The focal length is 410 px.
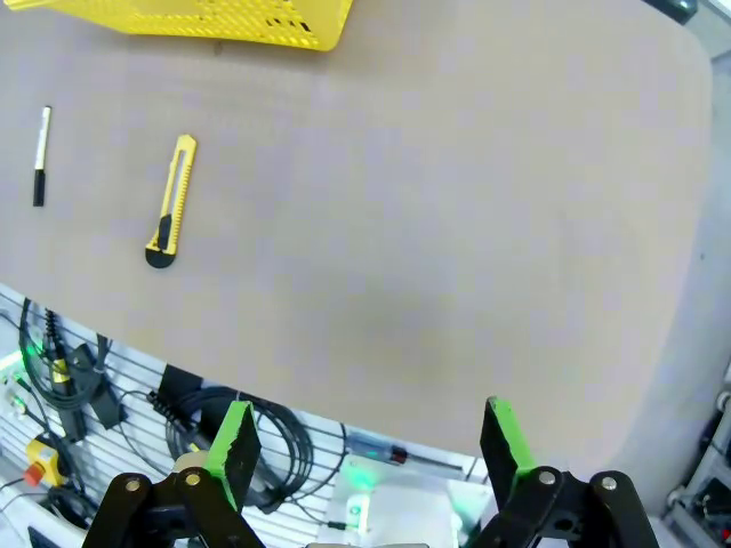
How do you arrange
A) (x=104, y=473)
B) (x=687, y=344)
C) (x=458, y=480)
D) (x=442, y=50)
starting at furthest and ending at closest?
(x=687, y=344) → (x=104, y=473) → (x=458, y=480) → (x=442, y=50)

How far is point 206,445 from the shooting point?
546mm

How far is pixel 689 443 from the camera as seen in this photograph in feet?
4.24

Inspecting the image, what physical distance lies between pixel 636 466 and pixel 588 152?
1.54m

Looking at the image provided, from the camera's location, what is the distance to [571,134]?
0.38m

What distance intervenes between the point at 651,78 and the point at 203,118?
0.51 metres

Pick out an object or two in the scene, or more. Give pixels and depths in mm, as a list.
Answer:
- basket (207,21): 314 mm

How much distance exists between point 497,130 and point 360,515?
530 millimetres

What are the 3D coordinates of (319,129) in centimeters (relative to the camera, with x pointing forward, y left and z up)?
(39.2, 4.7, 15.3)

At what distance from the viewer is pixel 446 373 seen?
0.41 m

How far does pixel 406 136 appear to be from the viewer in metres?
0.39

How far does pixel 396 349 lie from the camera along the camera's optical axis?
415 millimetres

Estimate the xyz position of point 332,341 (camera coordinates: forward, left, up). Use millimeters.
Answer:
(418, 34, -58)

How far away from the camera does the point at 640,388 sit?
1.329 ft

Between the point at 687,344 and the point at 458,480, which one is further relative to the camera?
the point at 687,344

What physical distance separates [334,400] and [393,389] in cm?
6.3

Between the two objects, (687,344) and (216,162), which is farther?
(687,344)

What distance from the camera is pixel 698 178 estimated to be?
0.37 meters
